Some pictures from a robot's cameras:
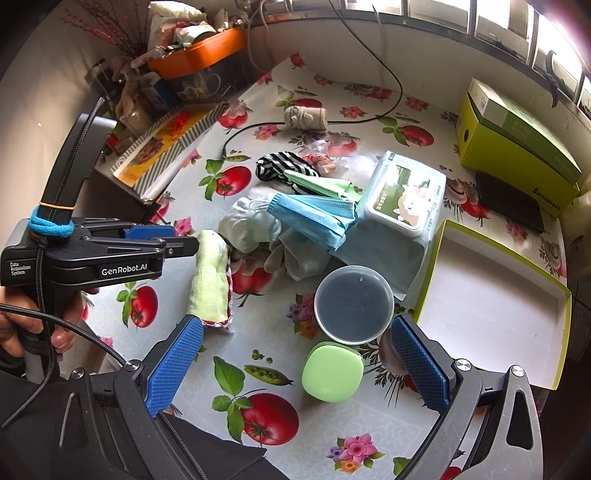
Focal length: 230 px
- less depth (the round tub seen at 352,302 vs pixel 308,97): The round tub seen at 352,302.
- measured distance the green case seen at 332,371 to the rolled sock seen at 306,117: 38.4 cm.
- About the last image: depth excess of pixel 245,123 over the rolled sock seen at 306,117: 6.9 cm.
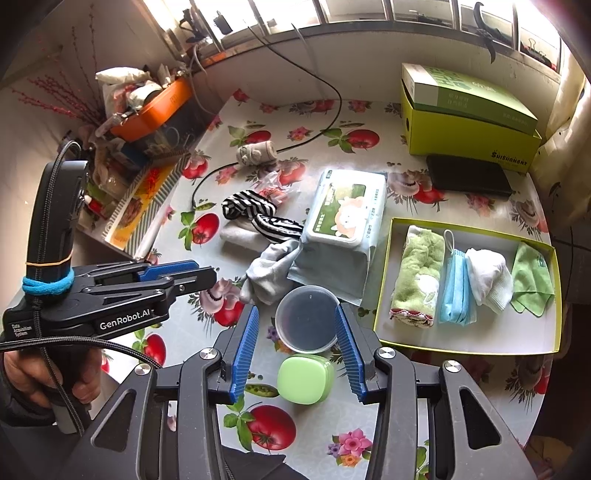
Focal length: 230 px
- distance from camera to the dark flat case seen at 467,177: 28.2 cm.
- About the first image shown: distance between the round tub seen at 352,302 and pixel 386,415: 14.0 cm.
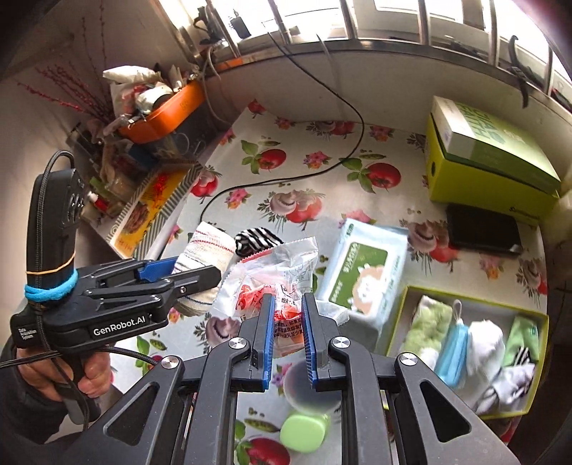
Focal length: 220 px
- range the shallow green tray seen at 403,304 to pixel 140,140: 74.7 cm.
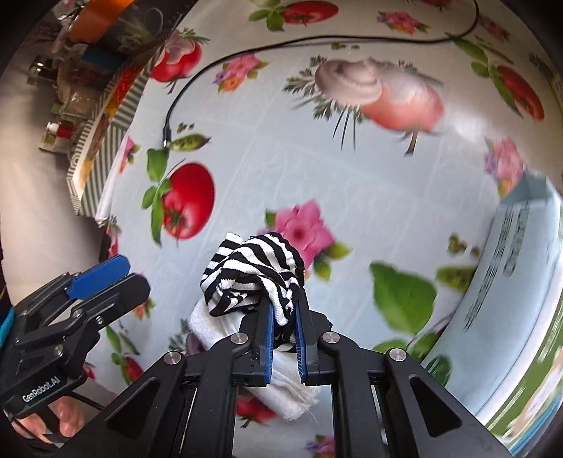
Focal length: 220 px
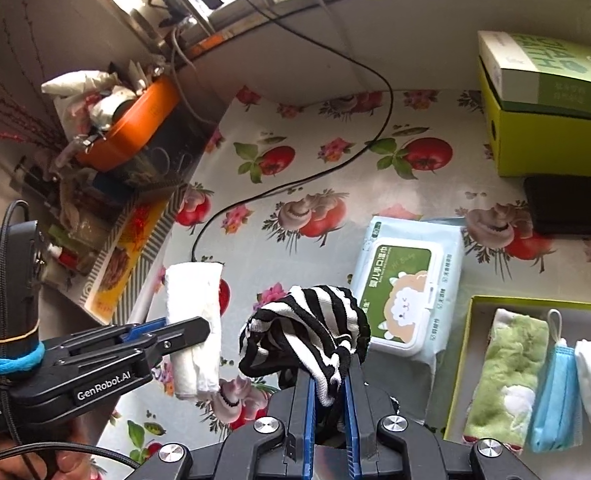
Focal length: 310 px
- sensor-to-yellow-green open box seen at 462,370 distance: 21.2 cm.
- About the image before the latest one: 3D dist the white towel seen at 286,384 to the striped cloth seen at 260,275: 6.4 cm.
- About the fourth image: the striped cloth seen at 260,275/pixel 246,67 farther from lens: Pixel 246,67.
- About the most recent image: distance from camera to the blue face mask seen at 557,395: 14.0 cm.
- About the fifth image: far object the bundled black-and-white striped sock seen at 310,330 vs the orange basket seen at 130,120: The orange basket.
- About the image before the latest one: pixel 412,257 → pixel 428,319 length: 4.0 cm.
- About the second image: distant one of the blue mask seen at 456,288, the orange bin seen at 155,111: The orange bin.
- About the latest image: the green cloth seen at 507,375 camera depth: 16.9 cm.
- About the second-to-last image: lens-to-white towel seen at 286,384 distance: 10.1 cm.
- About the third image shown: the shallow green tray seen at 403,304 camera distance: 24.9 cm.
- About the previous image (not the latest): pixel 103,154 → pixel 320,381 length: 37.0 cm.
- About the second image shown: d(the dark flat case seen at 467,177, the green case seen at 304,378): 37.7 cm.
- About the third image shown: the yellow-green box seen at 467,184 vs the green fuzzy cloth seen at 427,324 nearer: The green fuzzy cloth.
